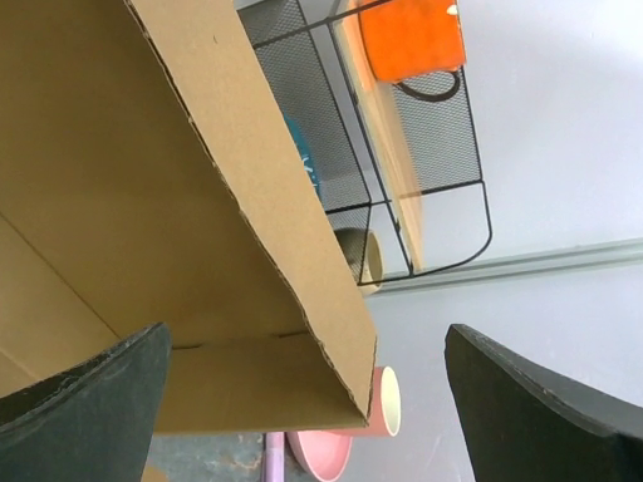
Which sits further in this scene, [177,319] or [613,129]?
[613,129]

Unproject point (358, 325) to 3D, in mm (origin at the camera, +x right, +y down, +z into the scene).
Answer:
(20, 45, 260)

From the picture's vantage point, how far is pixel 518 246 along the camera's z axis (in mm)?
814

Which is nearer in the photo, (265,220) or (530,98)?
(265,220)

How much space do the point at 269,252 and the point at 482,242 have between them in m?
0.699

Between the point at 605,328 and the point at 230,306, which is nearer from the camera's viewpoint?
the point at 230,306

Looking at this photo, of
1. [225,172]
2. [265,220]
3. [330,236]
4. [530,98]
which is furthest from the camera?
[530,98]

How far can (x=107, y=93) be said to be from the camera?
200 mm

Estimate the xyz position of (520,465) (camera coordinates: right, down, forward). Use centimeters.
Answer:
(3.9, 4.4, 9.4)

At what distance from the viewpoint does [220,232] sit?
24.3cm

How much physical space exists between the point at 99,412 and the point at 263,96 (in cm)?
13.3

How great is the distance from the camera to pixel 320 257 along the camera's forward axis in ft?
0.740

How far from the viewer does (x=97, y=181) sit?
0.238 m

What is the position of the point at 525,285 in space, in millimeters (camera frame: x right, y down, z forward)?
(332, 73, 802)

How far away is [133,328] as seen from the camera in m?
0.325

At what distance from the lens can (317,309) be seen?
0.213 metres

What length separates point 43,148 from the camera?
0.230 meters

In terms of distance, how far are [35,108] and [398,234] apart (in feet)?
1.237

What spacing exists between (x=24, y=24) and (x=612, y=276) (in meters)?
0.817

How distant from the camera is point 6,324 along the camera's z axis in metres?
0.262

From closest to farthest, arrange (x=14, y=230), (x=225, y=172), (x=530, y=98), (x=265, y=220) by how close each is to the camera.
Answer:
(x=225, y=172), (x=265, y=220), (x=14, y=230), (x=530, y=98)

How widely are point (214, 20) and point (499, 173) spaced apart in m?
0.634

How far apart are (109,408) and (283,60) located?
0.540 m
